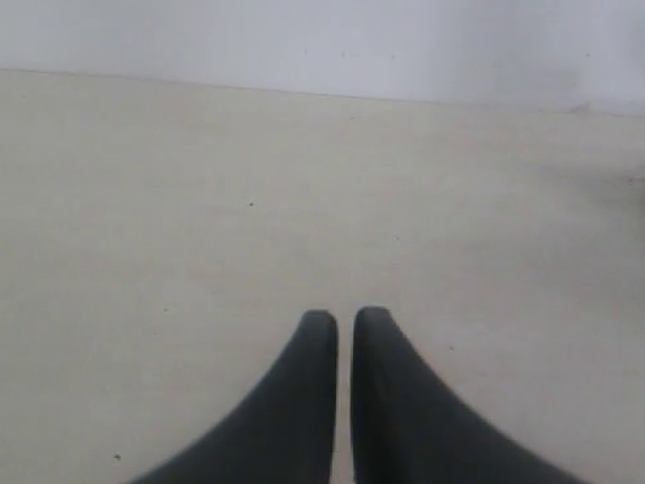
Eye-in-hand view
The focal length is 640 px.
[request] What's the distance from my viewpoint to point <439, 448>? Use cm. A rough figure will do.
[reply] 7 cm
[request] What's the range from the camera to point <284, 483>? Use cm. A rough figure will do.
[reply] 6 cm
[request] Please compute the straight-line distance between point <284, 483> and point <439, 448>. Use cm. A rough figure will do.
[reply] 2 cm
